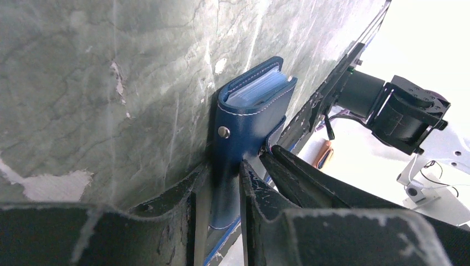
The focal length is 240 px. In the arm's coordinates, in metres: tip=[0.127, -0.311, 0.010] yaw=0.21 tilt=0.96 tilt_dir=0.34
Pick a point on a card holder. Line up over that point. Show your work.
Card holder: at (244, 119)
Going straight down, the gripper lands at: (224, 162)
Offset right in the picture ≈ 0.006 m
Offset up in the picture ≈ 0.037 m
Picture right, in the arm's axes = (cos(yaw), sin(yaw)) = (cos(0.21), sin(0.21)) = (0.978, 0.208)
Picture up, in the arm's axes = (-sin(yaw), cos(yaw)) = (-0.208, 0.978)
Move = offset right · picture right + offset up · picture up = 0.006 · (0.978, 0.208) + 0.037 · (-0.208, 0.978) = (-0.002, 0.037) m
New position = tip + move = (0.127, -0.311) + (-0.002, 0.037) = (0.125, -0.274) m
Distance to move = √((-0.002)² + 0.037²) = 0.037 m
Lined up already (within 0.02 m)? 0.037 ≥ 0.02, so no
